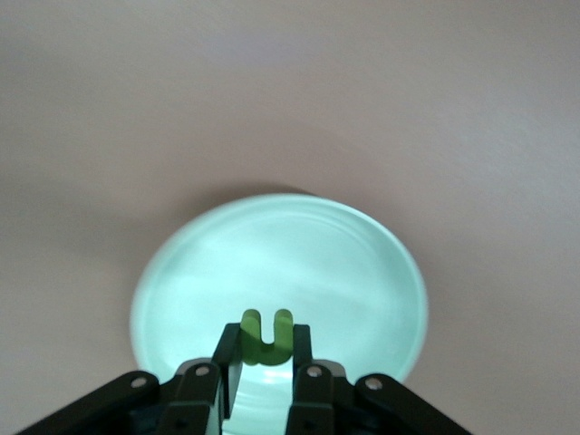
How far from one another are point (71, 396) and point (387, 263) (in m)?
0.262

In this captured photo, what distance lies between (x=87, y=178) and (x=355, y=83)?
0.586 ft

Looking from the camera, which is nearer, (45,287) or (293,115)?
(293,115)

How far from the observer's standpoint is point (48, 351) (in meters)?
0.255

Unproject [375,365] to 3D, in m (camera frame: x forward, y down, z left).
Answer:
(0.272, 0.114, -0.065)

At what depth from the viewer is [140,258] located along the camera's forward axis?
0.239 metres

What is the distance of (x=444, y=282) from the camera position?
268 mm

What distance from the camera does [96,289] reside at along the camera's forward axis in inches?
9.60

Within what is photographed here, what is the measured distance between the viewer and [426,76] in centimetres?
22.0

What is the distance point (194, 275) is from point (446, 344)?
210mm

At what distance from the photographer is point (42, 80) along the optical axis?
20.0 centimetres

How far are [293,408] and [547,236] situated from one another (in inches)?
10.30

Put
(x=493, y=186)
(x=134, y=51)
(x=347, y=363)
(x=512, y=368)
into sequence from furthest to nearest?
(x=512, y=368) → (x=347, y=363) → (x=493, y=186) → (x=134, y=51)

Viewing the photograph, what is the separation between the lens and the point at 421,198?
0.245m

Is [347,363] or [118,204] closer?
[118,204]

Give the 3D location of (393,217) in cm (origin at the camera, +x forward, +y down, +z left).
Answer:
(24.8, -0.1, -7.2)

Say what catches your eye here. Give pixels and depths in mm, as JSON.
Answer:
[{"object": "pale green plate", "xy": [273, 246], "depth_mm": 240}]

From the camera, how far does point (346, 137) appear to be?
0.227 metres
